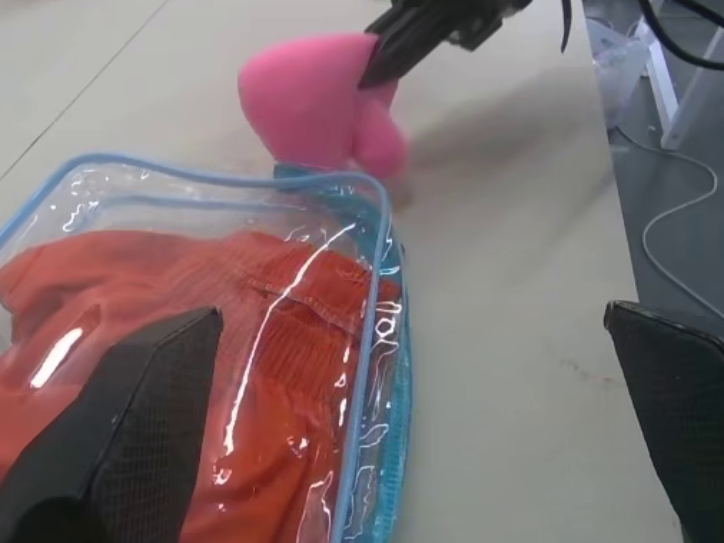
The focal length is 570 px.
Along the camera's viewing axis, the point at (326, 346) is 0.235 metres out.
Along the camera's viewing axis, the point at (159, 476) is 0.069 metres out.
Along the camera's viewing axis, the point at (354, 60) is 0.304 metres out.
